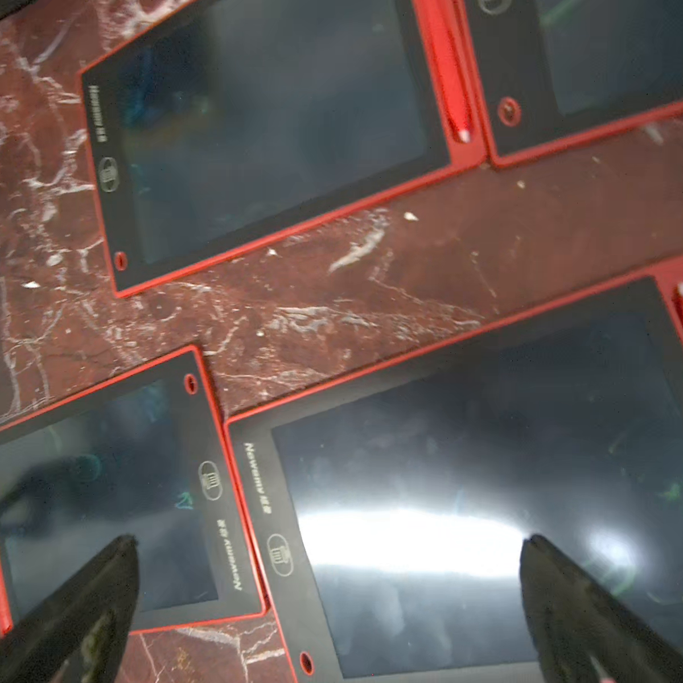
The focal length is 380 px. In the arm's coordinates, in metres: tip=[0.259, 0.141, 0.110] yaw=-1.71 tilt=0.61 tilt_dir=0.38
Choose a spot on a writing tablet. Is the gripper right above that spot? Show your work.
Writing tablet: at (109, 465)
Going straight down, the gripper lands at: (392, 462)
Error right in the image ≈ -0.180 m
Error up in the image ≈ -0.018 m
Image right, in the arm's axes = (cos(yaw), sin(yaw)) = (cos(-1.71), sin(-1.71)) = (-0.139, -0.990)
Image up, in the arm's axes = (-sin(yaw), cos(yaw)) = (0.990, -0.139)
Move = error right × image right + error up × image up = -0.180 × (-0.139, -0.990) + (-0.018) × (0.990, -0.139) = (0.007, 0.181) m
Target = tip + move = (0.259, 0.141) + (0.007, 0.181) = (0.266, 0.322) m
Length of the move = √(0.007² + 0.181²) = 0.181 m
Lined up (within 0.02 m)? 0.181 ≥ 0.02, so no
